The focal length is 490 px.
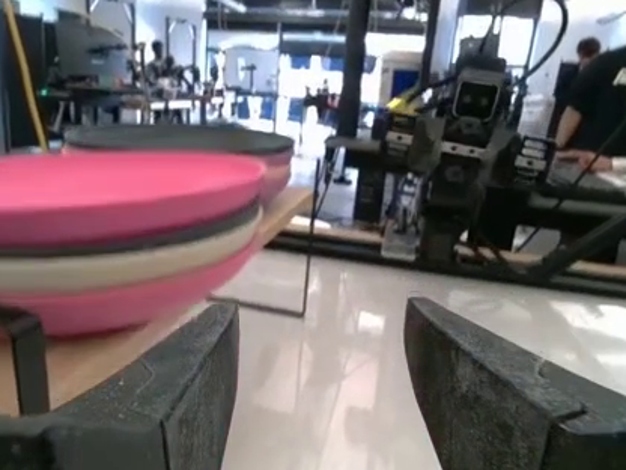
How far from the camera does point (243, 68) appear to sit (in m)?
4.175

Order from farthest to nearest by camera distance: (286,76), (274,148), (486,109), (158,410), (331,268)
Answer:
1. (286,76)
2. (331,268)
3. (486,109)
4. (274,148)
5. (158,410)

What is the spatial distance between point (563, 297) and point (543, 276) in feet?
0.129

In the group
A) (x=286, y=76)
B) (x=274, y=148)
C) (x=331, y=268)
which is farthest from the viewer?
(x=286, y=76)

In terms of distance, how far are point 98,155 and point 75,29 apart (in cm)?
437.0

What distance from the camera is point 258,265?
68.6 centimetres

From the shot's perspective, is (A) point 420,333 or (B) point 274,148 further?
(B) point 274,148

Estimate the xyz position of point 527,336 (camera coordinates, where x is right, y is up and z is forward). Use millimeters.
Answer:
(238, -114, 558)

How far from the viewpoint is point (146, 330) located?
215 mm

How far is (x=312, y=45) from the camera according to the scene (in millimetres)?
4060

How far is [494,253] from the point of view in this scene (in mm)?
743

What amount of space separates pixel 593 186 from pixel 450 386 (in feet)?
3.528

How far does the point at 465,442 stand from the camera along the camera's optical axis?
0.261 feet

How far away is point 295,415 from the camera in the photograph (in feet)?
1.275

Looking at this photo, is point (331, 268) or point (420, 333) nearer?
point (420, 333)

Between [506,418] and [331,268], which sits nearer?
[506,418]

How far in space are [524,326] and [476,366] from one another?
1.838 feet

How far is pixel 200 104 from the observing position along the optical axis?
425.6 centimetres

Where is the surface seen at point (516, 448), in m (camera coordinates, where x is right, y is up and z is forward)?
(0.027, -0.028, 0.066)

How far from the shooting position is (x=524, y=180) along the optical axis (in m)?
0.568

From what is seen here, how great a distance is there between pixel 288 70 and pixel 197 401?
4251 mm

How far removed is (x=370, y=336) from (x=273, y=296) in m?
0.136

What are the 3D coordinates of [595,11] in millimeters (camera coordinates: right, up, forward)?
(2618, 2083, 4720)
